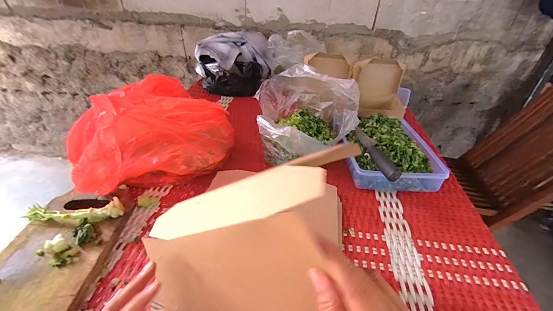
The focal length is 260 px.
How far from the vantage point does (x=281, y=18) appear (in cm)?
124.3

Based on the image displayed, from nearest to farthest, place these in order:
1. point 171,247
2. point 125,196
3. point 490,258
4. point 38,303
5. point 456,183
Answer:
point 171,247 < point 38,303 < point 490,258 < point 125,196 < point 456,183

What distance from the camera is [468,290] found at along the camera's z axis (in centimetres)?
37.6

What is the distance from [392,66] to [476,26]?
31.83 inches

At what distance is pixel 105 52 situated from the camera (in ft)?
4.524

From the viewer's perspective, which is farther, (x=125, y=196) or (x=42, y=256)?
(x=125, y=196)

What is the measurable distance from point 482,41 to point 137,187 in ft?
4.991

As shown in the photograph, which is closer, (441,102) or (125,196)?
(125,196)

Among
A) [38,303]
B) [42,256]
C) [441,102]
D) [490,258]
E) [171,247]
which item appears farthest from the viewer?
[441,102]

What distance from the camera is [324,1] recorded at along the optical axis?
1172mm

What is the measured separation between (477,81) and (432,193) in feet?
3.507

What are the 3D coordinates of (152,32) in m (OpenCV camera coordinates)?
(-0.629, -0.625, 1.310)

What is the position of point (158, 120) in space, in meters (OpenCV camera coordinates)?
(-0.221, -0.065, 0.482)

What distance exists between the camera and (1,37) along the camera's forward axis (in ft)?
4.422

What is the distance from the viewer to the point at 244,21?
4.138 ft

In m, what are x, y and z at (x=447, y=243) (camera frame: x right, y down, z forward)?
(0.293, 0.151, 0.441)

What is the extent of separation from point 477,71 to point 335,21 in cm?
72.3

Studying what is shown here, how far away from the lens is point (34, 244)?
394 mm

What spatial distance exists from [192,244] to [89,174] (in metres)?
0.254

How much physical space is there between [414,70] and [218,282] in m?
1.358

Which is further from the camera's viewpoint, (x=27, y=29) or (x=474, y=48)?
(x=27, y=29)

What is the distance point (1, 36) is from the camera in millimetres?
1336

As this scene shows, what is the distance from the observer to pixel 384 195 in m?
0.536
